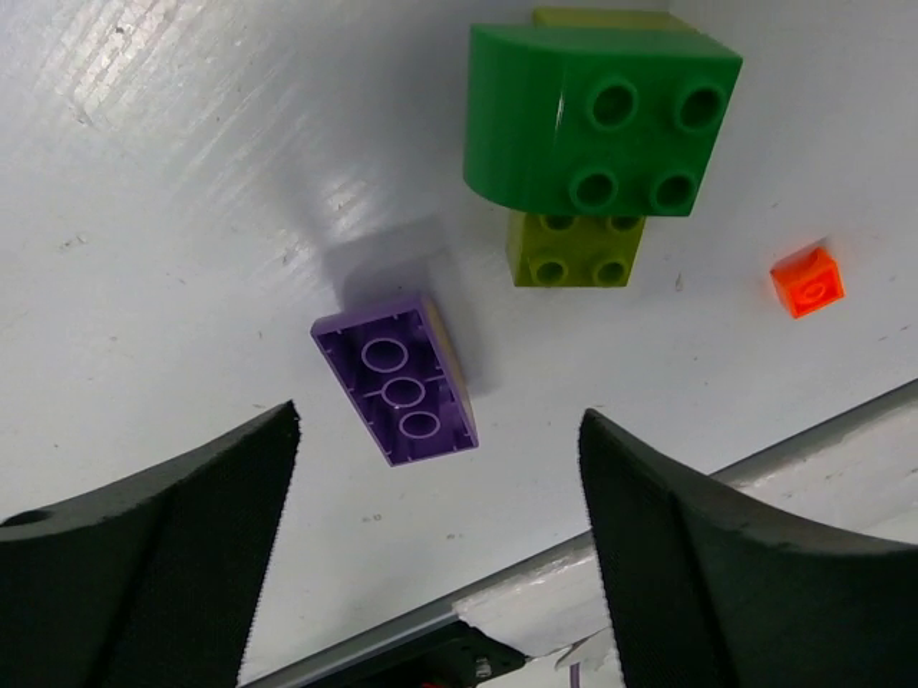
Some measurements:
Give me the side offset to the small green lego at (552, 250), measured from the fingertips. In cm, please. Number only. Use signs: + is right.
+3.0
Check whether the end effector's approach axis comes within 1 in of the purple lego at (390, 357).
Yes
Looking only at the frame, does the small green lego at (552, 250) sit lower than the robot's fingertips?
No
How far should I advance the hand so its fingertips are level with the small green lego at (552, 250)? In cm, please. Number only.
2.8
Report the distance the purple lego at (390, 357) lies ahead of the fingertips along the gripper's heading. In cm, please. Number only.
2.1
